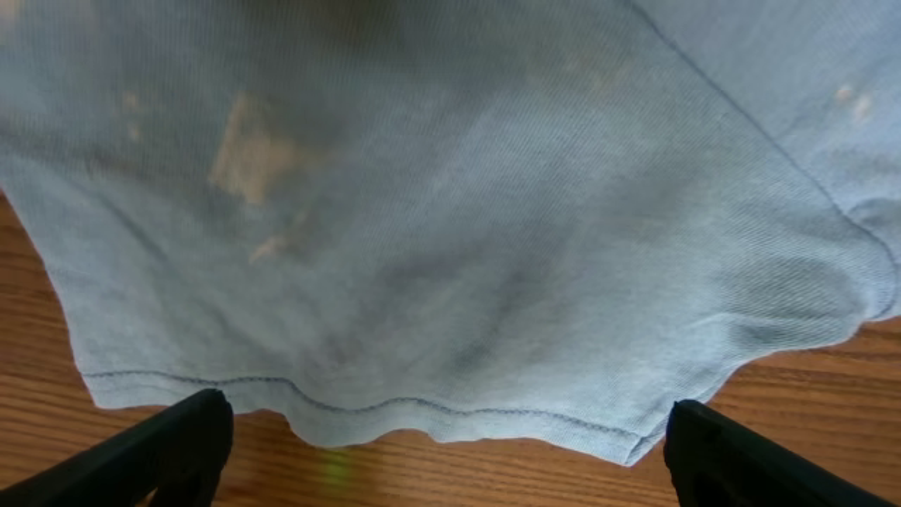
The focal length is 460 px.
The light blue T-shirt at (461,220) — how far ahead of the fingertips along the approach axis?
3.9 centimetres
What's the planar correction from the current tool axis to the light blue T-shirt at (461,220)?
right 0.3 centimetres; up 2.8 centimetres
